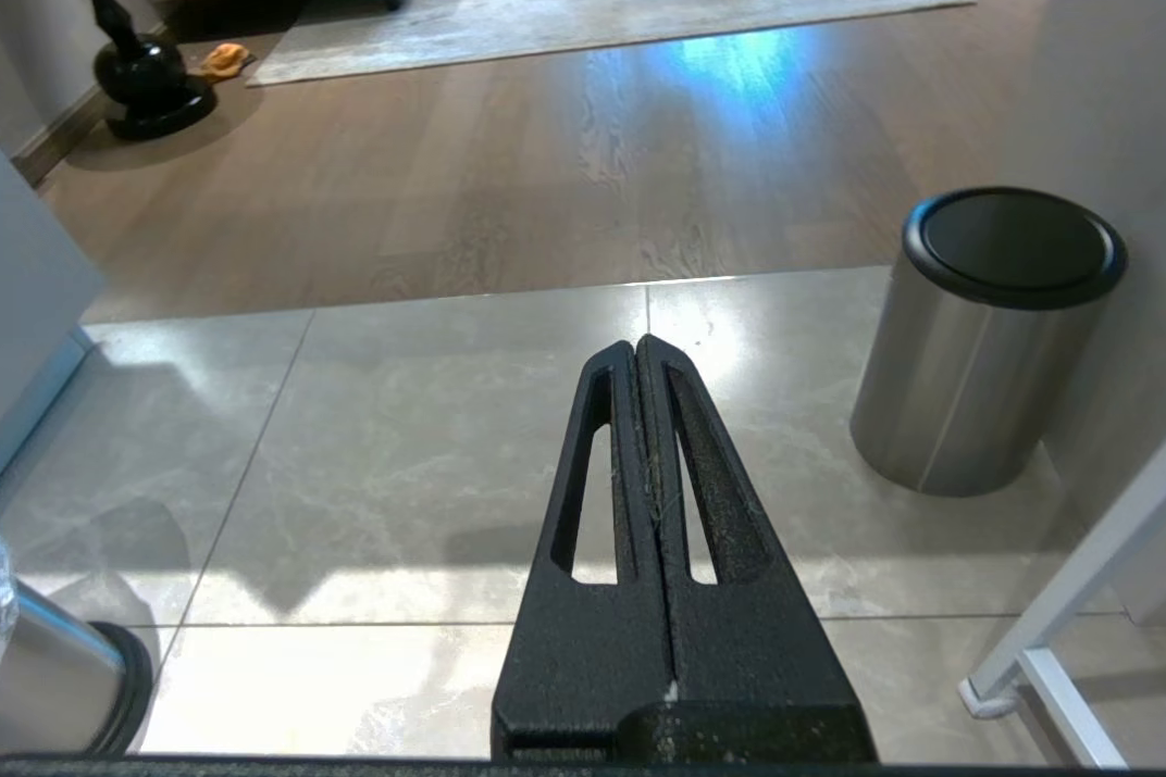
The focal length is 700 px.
Before I pick it up, is the trash bin seen at x=1009, y=264 wider than 28 cm? Answer yes or no.
=> No.
What's the overall length of the trash bin seen at x=1009, y=264 in centimetres?
=> 35.3 cm.
How far off is the trash bin seen at x=1009, y=264 from whoever took this picture in centimetres?
=> 68.0 cm.
